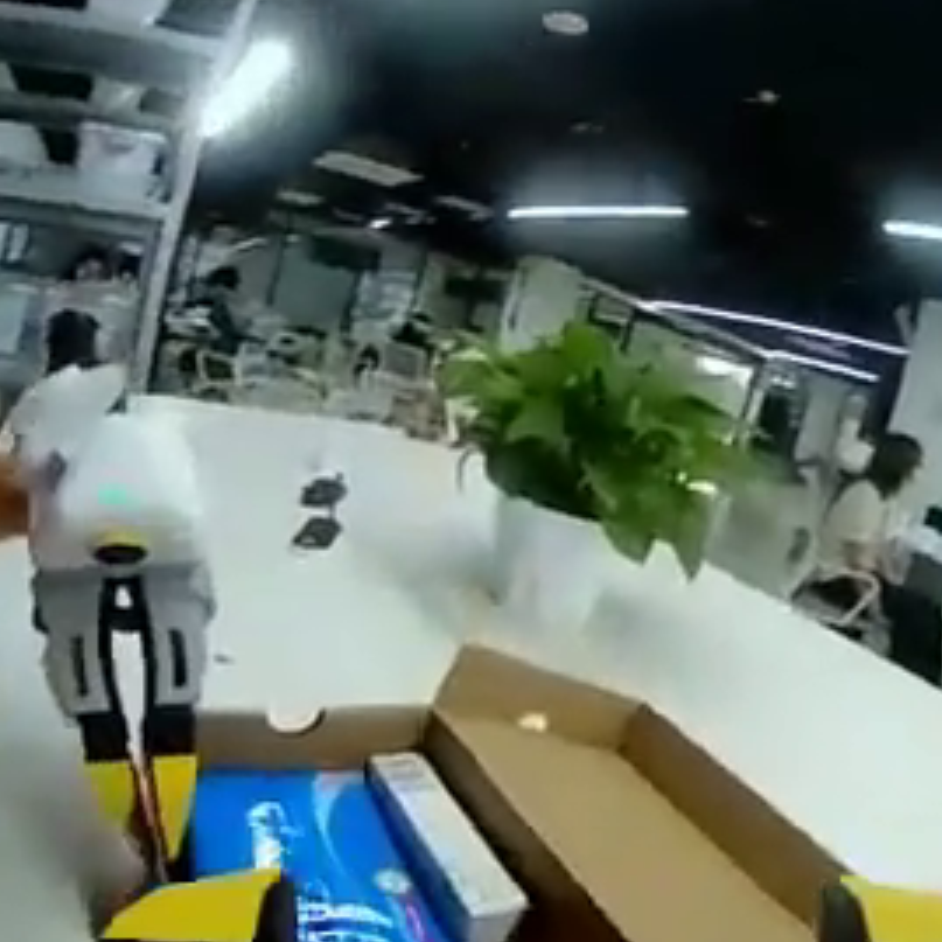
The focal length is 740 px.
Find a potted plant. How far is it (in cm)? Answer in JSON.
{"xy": [597, 442], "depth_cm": 74.8}
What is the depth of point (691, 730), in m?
0.665
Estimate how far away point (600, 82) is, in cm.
309.6
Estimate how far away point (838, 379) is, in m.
4.985
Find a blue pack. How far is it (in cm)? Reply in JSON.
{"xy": [309, 824], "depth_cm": 30.9}
